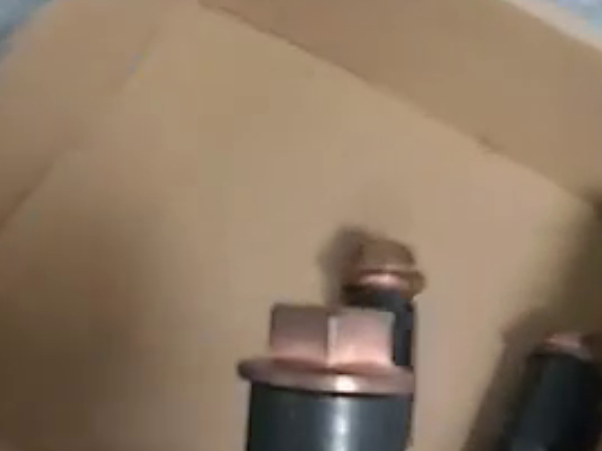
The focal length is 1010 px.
What's the z-distance of the spot at pixel (600, 182) from the camera?
0.264 meters

What depth would a depth sensor at the camera report for the spot at pixel (567, 328)?
0.254 meters

Let me know the depth of the cardboard box at (299, 61).
0.287 meters

Is the spot at pixel (223, 97) nearer to the camera than the spot at pixel (302, 355), or the other way round?
the spot at pixel (302, 355)

Guess how far the spot at pixel (558, 102) is from the lens.
0.253 meters

